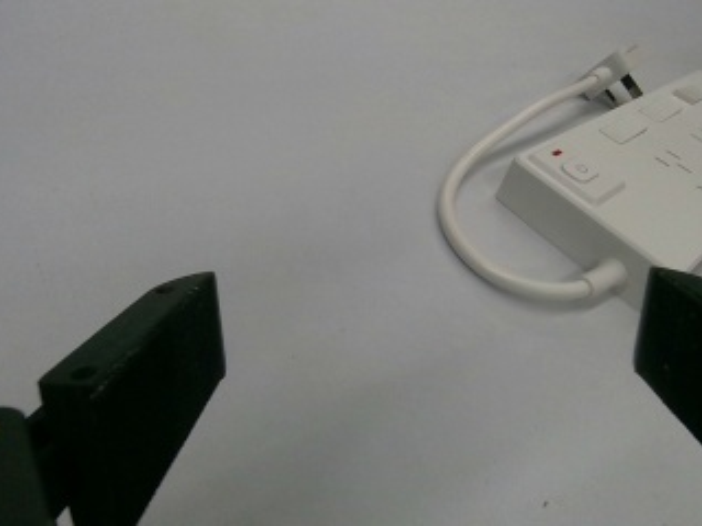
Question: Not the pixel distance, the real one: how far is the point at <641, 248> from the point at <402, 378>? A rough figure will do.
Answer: 11 cm

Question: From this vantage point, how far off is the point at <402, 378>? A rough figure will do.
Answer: 16 cm

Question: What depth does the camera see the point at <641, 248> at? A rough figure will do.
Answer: 18 cm

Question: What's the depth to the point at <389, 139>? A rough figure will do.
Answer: 25 cm

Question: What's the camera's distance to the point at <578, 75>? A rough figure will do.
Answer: 33 cm

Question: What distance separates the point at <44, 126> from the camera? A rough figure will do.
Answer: 22 cm

